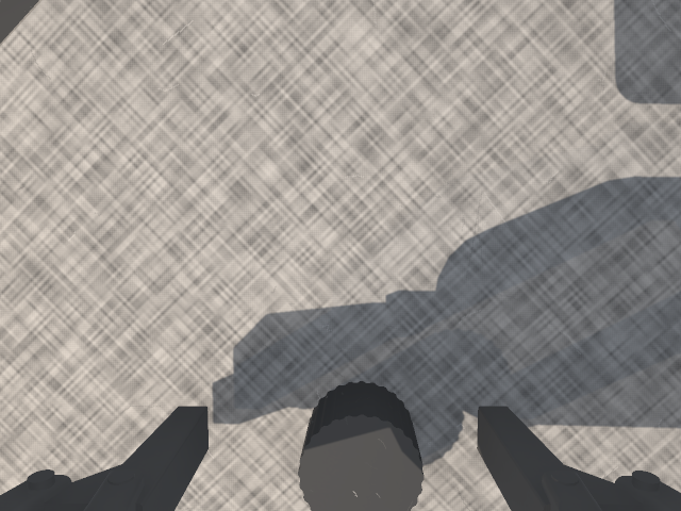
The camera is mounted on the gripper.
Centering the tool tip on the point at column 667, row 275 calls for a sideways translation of 9 cm right.
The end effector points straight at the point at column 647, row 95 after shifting 8 cm right and 9 cm up.
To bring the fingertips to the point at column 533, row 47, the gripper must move 5 cm right, 10 cm up and 1 cm forward.
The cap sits 12 cm from the camera.
